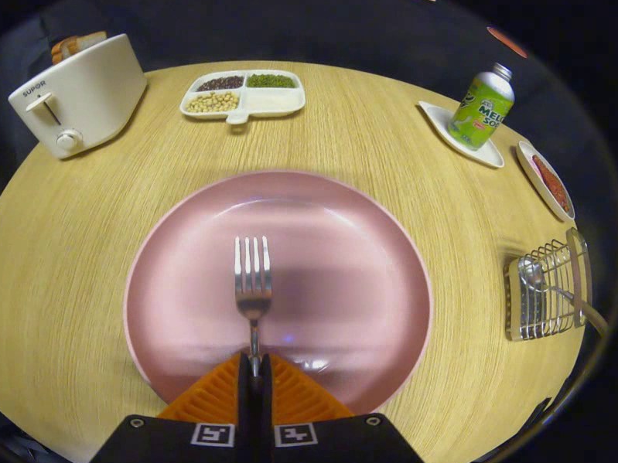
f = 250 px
Which is at a greater distance from the camera, the surface at (x=383, y=423) or the surface at (x=112, y=396)?
the surface at (x=112, y=396)
Along the viewing direction, how far away is the surface at (x=444, y=246)?
8.7 in
The surface at (x=276, y=120) vs the surface at (x=339, y=79), which is nearer the lens?
the surface at (x=276, y=120)
What's the distance to the surface at (x=214, y=127) from the camera position?
10.4 in
How far apart are the surface at (x=214, y=127) and the surface at (x=339, y=79) in real space, point to point?
10.5 in
is the surface at (x=283, y=258) further away than 5 in from cam
Reply YES or NO.
YES
how far is it the surface at (x=444, y=246) to the surface at (x=383, y=423)
7.9 in
